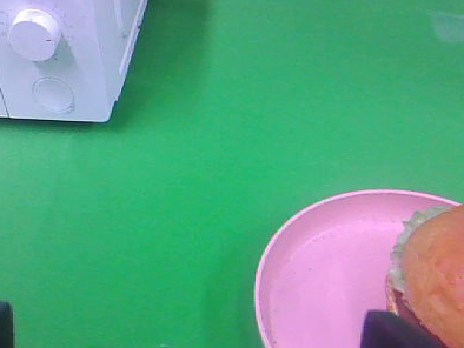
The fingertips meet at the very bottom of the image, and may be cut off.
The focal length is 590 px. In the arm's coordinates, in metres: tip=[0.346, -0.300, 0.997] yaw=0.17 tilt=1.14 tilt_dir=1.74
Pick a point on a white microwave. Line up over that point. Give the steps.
White microwave: pixel (15, 26)
Going straight down, the gripper lands: below the picture
Error right in the picture ≈ -0.123 m
Error up in the picture ≈ 0.334 m
Picture right, in the arm's axes = (cos(yaw), sin(yaw)) = (cos(0.17), sin(0.17)) = (0.986, 0.169)
Picture up, in the arm's axes = (-sin(yaw), cos(yaw)) = (-0.169, 0.986)
Move = error right * picture right + error up * picture up = -0.123 * (0.986, 0.169) + 0.334 * (-0.169, 0.986) = (-0.178, 0.309) m
Target = tip + move = (0.346, -0.300) + (-0.178, 0.309) = (0.168, 0.009) m
Distance to move = sqrt((-0.178)^2 + 0.309^2) = 0.357 m
Lined up to begin with (within 0.02 m)? 0.357 >= 0.02, so no
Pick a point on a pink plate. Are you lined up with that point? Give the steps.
Pink plate: pixel (324, 265)
Going straight down, the gripper lands: below the picture
Error right in the picture ≈ 0.102 m
Error up in the picture ≈ 0.196 m
Picture right, in the arm's axes = (cos(yaw), sin(yaw)) = (cos(0.17), sin(0.17)) = (0.986, 0.169)
Picture up, in the arm's axes = (-sin(yaw), cos(yaw)) = (-0.169, 0.986)
Move = error right * picture right + error up * picture up = 0.102 * (0.986, 0.169) + 0.196 * (-0.169, 0.986) = (0.067, 0.210) m
Target = tip + move = (0.346, -0.300) + (0.067, 0.210) = (0.413, -0.090) m
Distance to move = sqrt(0.067^2 + 0.210^2) = 0.220 m
Lined up (within 0.02 m)? 0.220 >= 0.02, so no
